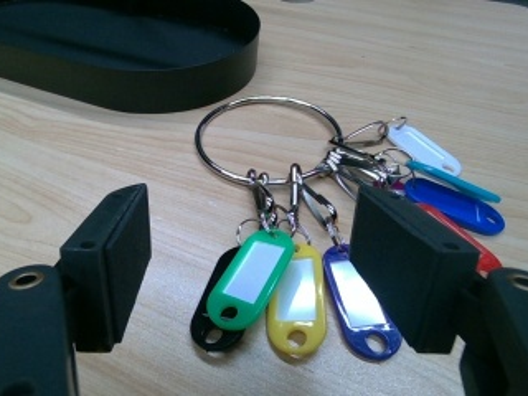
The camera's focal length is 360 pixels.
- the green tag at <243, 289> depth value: 13.3 cm.
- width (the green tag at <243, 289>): 2.0 cm.
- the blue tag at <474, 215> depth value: 17.0 cm.
